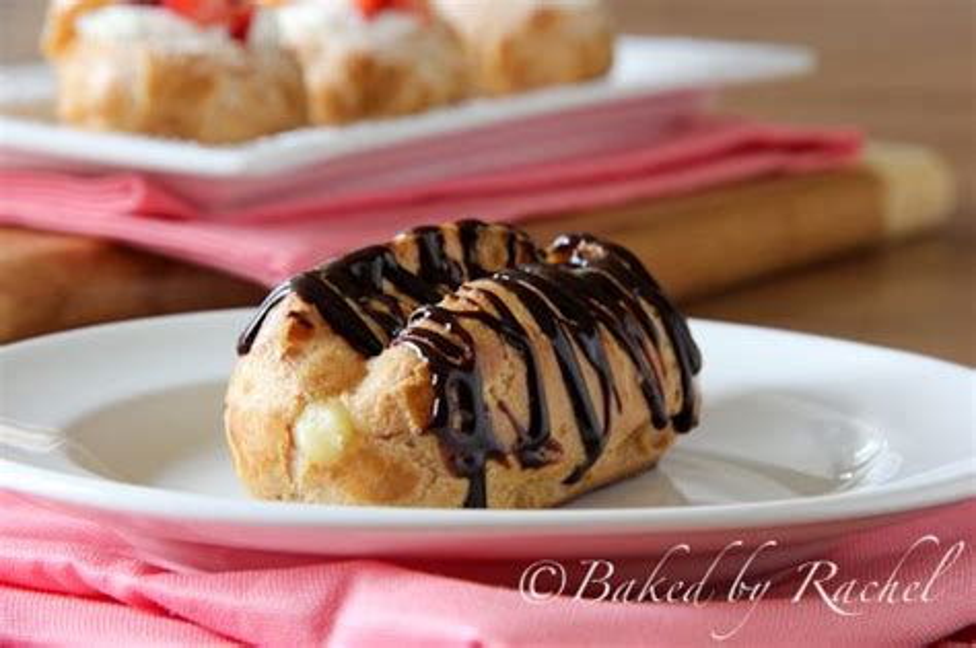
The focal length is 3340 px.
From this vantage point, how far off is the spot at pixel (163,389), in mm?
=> I'd estimate 710 millimeters.
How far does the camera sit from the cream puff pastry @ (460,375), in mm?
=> 616 millimeters or so.
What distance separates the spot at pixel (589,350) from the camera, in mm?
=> I'd say 643 millimeters.
